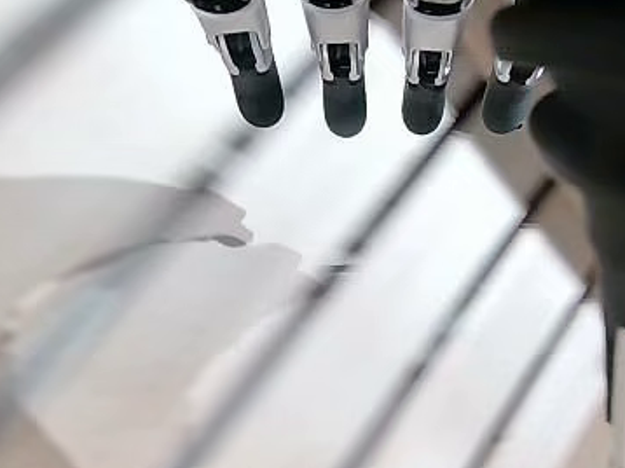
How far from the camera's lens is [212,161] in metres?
0.23

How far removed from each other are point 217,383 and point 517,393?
6.95 inches

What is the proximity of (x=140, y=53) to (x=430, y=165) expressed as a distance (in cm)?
13.7

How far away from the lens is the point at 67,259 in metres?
0.22

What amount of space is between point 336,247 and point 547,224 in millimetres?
134

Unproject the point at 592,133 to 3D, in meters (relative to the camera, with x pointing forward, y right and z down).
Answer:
(0.054, 0.029, -0.010)

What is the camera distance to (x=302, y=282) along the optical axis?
250mm

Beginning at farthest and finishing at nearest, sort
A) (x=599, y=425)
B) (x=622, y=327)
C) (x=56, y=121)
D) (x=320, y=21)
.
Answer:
(x=599, y=425) > (x=56, y=121) > (x=320, y=21) > (x=622, y=327)

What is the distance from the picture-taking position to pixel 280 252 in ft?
0.80

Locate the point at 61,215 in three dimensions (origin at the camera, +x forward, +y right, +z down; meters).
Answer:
(0.213, -0.090, -0.007)

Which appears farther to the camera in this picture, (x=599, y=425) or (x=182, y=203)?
(x=599, y=425)

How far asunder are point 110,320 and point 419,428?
163mm

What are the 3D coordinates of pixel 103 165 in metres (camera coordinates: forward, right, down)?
(0.216, -0.076, -0.026)

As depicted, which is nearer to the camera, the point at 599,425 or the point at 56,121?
the point at 56,121

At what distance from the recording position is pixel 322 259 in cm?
25.3

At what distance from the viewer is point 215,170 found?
0.759ft

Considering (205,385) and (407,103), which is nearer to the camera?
(407,103)

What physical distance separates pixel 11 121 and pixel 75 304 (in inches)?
2.69

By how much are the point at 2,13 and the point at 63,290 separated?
0.10 m

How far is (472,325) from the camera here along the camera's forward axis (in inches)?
11.39

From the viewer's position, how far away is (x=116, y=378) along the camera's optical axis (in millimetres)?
227

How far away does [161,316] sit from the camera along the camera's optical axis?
230 millimetres

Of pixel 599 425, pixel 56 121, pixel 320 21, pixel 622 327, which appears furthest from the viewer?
pixel 599 425
